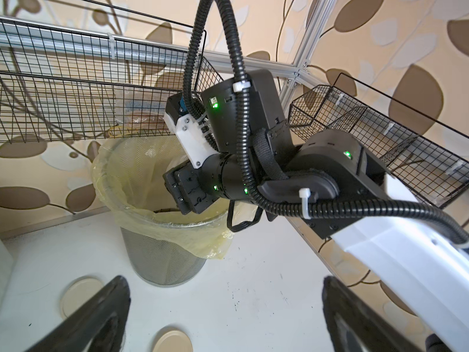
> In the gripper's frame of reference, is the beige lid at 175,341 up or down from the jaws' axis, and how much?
Down 38.6 centimeters.
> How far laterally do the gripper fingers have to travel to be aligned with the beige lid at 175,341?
Left 10.6 centimeters.
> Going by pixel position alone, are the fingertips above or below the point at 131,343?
Above.
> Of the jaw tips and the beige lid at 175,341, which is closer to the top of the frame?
The jaw tips.
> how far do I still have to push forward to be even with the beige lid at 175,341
About 15.7 centimeters.
